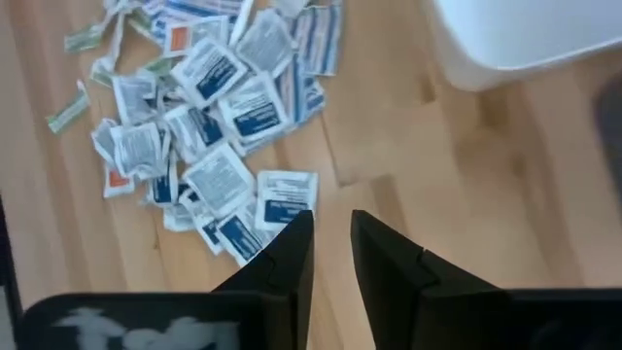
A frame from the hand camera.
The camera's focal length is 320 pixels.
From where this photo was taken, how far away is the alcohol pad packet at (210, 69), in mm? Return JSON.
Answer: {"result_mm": 262}
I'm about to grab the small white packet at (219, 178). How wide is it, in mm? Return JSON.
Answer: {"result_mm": 46}
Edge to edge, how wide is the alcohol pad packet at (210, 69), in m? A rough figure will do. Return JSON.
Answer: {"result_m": 0.05}
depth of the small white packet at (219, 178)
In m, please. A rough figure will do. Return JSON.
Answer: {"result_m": 0.27}
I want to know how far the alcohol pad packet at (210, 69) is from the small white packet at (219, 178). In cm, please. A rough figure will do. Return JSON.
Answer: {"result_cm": 9}
